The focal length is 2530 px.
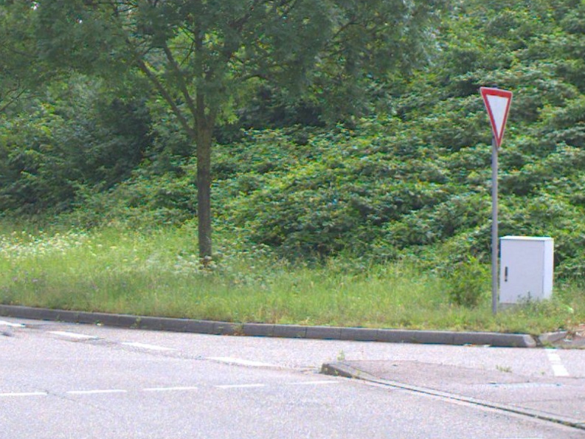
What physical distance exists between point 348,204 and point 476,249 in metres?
4.81

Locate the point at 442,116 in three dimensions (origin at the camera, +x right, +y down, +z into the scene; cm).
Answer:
(254, -173, 4279)

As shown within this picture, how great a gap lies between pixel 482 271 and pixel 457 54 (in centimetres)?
1421

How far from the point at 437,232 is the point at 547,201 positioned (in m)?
2.11

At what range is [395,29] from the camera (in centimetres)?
4031

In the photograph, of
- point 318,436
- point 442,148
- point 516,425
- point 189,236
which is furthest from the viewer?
point 189,236

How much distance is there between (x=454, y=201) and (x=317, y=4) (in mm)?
3678

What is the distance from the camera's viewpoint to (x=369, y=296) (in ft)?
107

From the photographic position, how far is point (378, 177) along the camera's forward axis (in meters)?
41.1

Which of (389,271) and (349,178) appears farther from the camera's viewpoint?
(349,178)

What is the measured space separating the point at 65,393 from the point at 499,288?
14.7 metres

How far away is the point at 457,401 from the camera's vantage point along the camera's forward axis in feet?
65.5

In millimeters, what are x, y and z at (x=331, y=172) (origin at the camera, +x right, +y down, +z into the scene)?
(682, -813, 44082)

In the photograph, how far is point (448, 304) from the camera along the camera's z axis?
3228 centimetres

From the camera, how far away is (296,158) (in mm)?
48864

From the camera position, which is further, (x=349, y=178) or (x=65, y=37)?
(x=349, y=178)

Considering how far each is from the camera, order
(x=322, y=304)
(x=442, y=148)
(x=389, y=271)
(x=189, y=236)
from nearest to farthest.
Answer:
(x=322, y=304) < (x=389, y=271) < (x=442, y=148) < (x=189, y=236)

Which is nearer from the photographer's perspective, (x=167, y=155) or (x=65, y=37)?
(x=65, y=37)

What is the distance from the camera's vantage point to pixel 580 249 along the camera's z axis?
35.4 meters

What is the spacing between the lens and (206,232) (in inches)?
1782

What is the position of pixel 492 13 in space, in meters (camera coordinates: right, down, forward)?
(3.77, -3.84, 47.78)

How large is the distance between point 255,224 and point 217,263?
3.66 m

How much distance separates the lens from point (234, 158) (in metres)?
49.5
